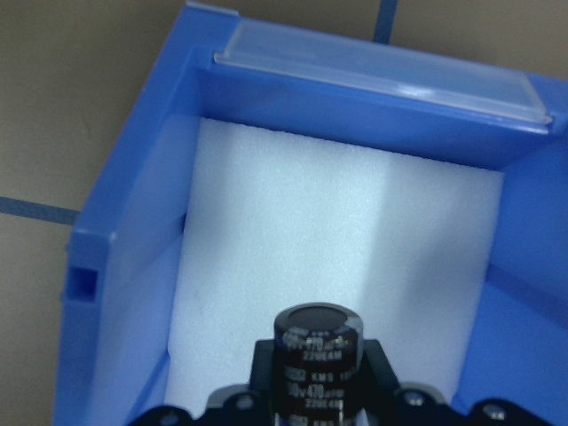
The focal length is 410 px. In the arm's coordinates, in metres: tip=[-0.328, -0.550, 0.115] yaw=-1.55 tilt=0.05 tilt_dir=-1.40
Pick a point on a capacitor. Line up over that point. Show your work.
Capacitor: pixel (318, 336)
Spot straight below the gripper: (317, 364)
Error right in the picture ≈ -0.003 m
Error up in the picture ≈ 0.022 m
Picture right, in the arm's axes = (cos(yaw), sin(yaw)) = (cos(-1.55), sin(-1.55)) = (0.021, -1.000)
Picture up, in the arm's axes = (-sin(yaw), cos(yaw)) = (1.000, 0.021)
Move = error right × picture right + error up × picture up = -0.003 × (0.021, -1.000) + 0.022 × (1.000, 0.021) = (0.022, 0.003) m
Goal = tip + move = (-0.328, -0.550) + (0.022, 0.003) = (-0.306, -0.547) m
Distance to move = √(0.022² + 0.003²) = 0.022 m
Lined up before the move (within 0.02 m)? 0.022 ≥ 0.02, so no
